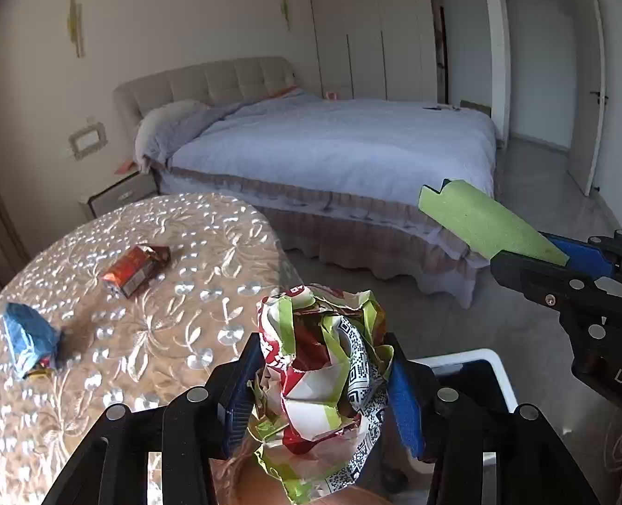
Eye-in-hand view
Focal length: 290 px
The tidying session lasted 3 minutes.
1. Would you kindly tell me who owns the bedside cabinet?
I'm sorry, but I can't tell from the photo who owns it.
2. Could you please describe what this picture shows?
A robot gripper holds a crumpled, colourful wrapper in a bedroom, beside a table with a shiny patterned cover, with a bed in the background.
3. Can you tell how far the spot at pixel (x=139, y=126) is from the camera?
1.48 m
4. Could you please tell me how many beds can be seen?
There is one bed in view.
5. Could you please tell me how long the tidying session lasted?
The tidying session lasted 3 minutes.
6. What's nearer the camera in this picture, the spot at pixel (x=206, y=52) or the spot at pixel (x=545, y=381)?
the spot at pixel (x=545, y=381)
7. How far into the scene is the white bin at (x=495, y=370), counting from the camera?
0.40 m
